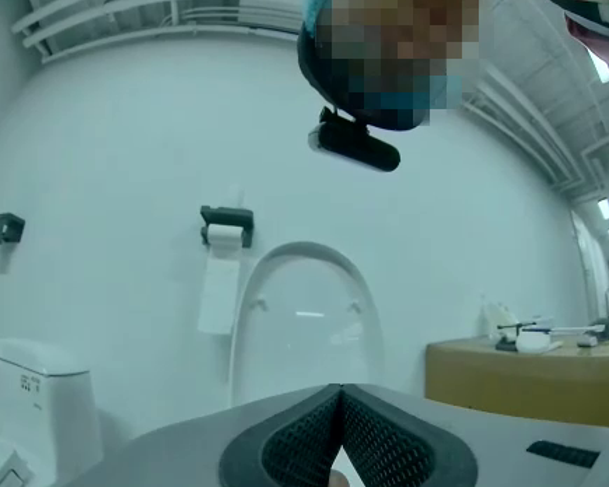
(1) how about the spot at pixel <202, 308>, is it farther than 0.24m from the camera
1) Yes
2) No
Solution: 1
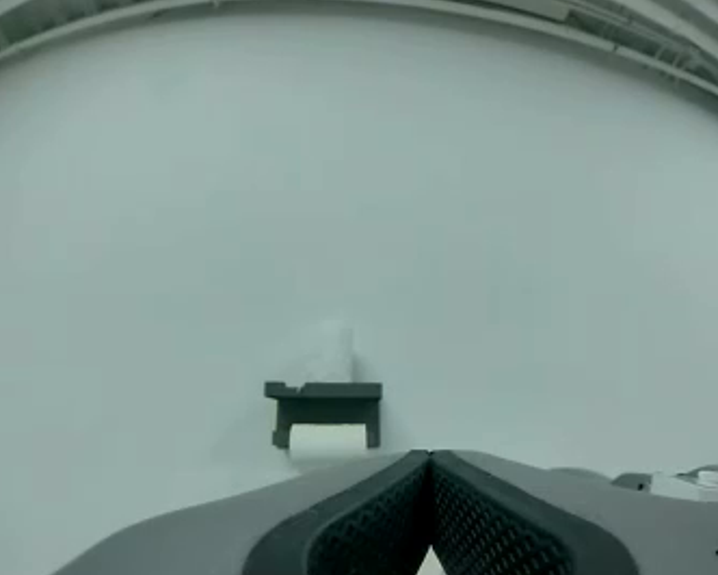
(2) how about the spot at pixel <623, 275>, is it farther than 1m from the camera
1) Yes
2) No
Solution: 2
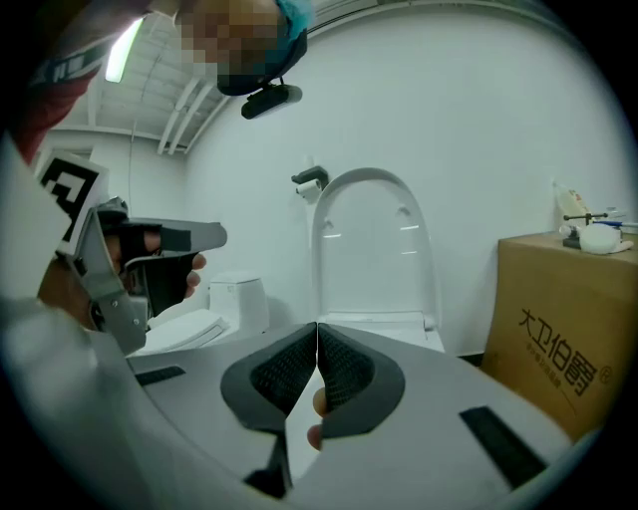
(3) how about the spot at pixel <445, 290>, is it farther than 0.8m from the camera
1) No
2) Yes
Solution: 1
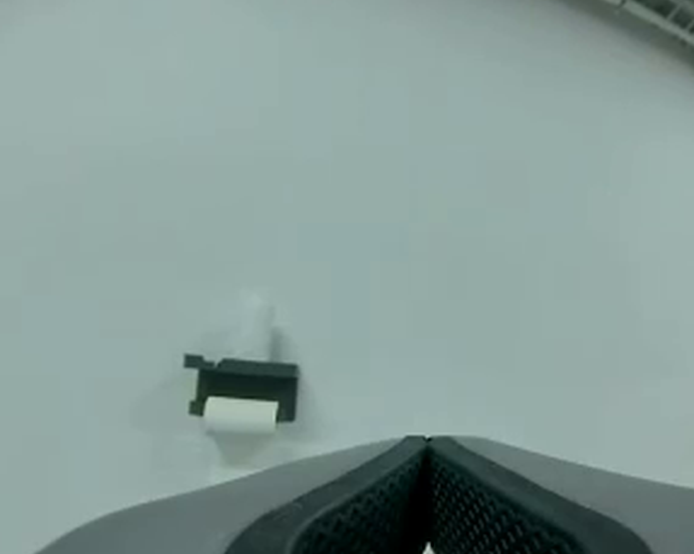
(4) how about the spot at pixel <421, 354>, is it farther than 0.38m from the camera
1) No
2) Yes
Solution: 2
